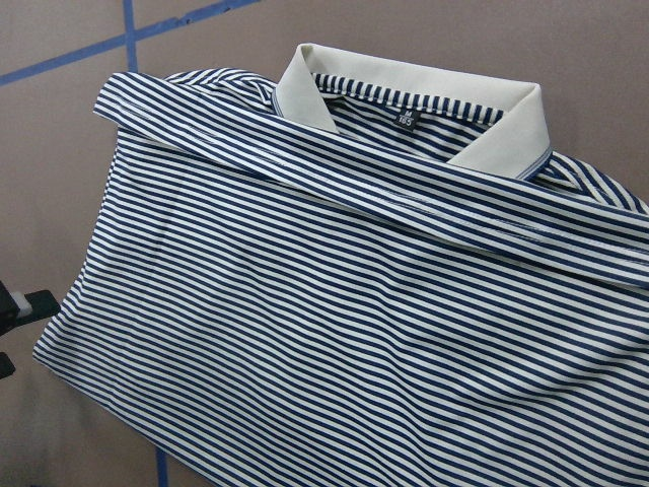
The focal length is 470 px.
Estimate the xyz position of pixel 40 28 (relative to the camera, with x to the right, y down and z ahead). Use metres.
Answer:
(-0.265, -0.198, 0.433)

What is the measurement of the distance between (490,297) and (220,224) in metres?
0.191

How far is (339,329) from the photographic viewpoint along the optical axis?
0.310 metres

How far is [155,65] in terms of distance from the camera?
387mm

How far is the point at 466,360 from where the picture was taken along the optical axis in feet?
0.926

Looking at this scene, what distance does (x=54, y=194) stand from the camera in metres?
0.425

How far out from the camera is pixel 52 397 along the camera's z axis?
1.400ft

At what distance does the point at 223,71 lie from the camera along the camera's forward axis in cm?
34.9

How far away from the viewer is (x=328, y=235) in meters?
0.307

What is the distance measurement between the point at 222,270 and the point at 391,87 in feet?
0.574

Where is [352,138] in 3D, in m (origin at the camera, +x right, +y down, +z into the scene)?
(0.017, -0.065, 0.295)

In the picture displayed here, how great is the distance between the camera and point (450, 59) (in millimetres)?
307

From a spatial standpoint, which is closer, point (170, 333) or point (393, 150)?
point (393, 150)

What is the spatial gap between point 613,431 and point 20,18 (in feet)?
1.900

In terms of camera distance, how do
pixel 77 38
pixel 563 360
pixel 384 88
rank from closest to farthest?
pixel 563 360 < pixel 384 88 < pixel 77 38

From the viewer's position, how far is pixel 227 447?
0.349 m

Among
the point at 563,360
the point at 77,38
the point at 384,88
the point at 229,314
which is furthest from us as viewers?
the point at 77,38

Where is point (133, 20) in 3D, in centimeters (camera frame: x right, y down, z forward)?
(-16.2, -18.6, 39.4)

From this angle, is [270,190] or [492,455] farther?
[270,190]

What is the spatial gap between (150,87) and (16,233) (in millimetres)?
214

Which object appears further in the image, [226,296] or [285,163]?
[226,296]

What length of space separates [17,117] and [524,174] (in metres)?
0.447

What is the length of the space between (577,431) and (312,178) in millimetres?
215
